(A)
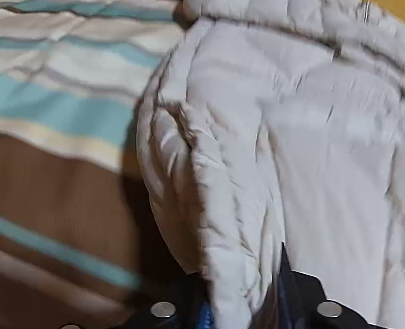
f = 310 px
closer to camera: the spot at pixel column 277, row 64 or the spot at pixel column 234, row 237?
The spot at pixel column 234, row 237.
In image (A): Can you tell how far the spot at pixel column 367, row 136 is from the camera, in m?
About 0.193 metres.
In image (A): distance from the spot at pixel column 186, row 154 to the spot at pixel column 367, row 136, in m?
About 0.138 metres.
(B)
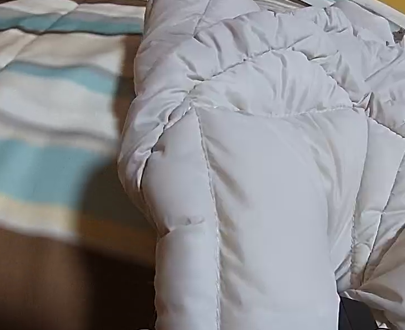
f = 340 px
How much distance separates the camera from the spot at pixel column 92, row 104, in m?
About 0.215 metres.
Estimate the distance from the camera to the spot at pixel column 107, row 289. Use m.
About 0.131 metres.
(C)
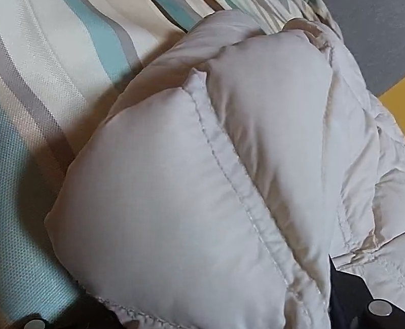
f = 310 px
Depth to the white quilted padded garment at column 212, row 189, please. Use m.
About 0.079 metres.
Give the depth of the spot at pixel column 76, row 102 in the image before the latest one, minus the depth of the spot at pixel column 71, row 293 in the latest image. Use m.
0.116 metres.
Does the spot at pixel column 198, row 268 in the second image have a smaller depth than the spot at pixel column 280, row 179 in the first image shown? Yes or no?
Yes.
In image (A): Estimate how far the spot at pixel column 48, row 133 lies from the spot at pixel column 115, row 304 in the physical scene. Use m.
About 0.113 metres.
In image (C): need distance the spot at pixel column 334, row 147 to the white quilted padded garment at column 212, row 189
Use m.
About 0.047 metres.
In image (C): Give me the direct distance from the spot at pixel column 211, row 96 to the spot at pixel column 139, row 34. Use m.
About 0.120 metres.
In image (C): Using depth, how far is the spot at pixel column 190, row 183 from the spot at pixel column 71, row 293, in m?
About 0.063 metres.
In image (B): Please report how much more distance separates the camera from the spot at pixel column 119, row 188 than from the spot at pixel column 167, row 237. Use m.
About 0.089 metres.
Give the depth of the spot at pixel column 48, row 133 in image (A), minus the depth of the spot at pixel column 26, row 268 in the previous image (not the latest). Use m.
0.044 metres.
